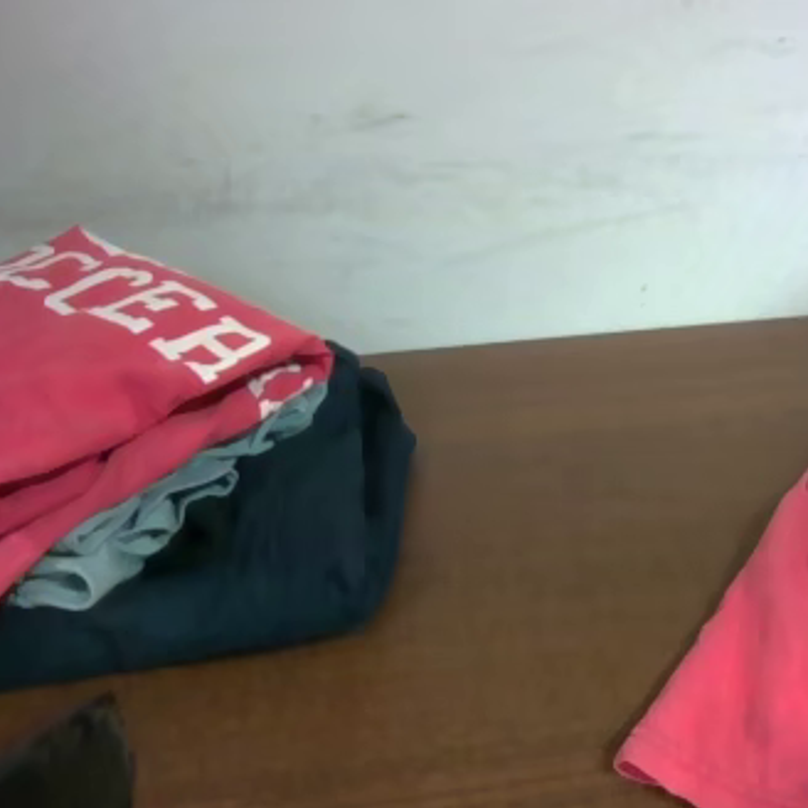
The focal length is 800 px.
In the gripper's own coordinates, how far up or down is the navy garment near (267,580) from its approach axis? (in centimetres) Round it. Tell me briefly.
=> Move 13cm down.
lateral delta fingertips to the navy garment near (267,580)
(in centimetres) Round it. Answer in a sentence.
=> The side offset from the fingertips to the navy garment near (267,580) works out to 11cm to the left.
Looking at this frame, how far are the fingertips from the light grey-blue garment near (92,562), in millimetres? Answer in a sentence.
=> The light grey-blue garment near (92,562) sits 279mm from the gripper's fingertips.
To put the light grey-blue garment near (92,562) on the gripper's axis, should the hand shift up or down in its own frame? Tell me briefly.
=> Shift down.
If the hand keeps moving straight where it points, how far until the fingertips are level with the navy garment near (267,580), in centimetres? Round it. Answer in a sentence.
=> Only counting the approach direction, the navy garment near (267,580) is forward of the fingertip plane by 21cm.
